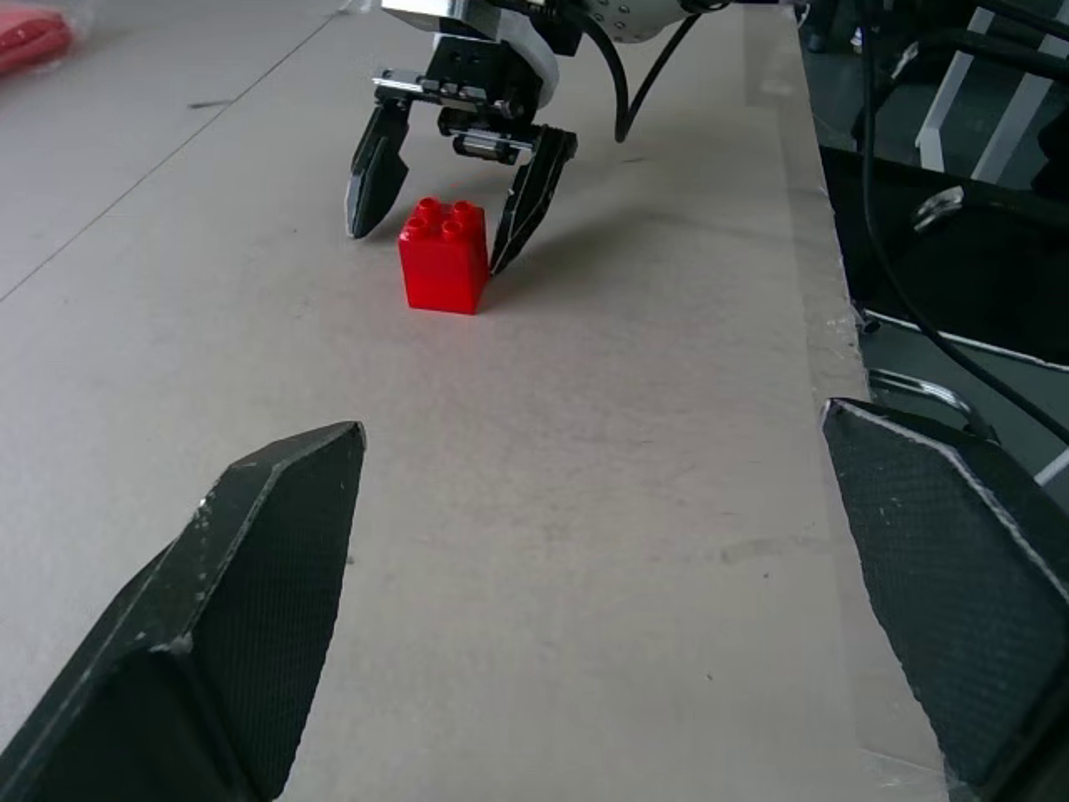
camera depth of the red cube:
11 inches.
